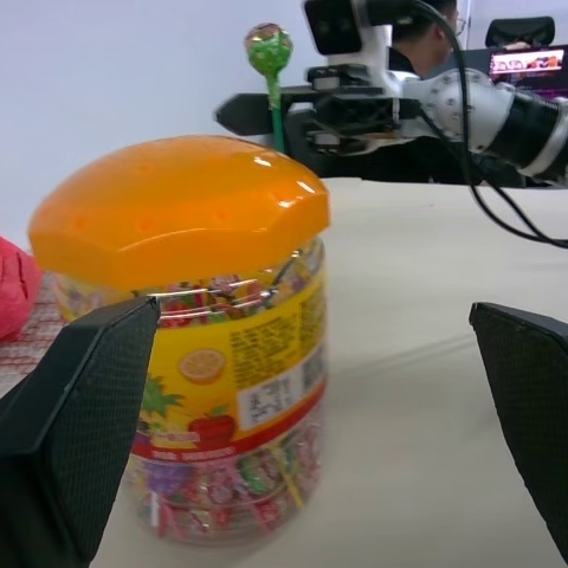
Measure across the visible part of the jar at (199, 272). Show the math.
Physical span ≈ 21.4 cm
Endpoints: (148, 143), (295, 512)
Span in the image = sqrt((295 - 148)^2 + (512 - 143)^2) = 397 px
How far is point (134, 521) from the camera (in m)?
0.279
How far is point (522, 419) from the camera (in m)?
0.082
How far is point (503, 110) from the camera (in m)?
0.340
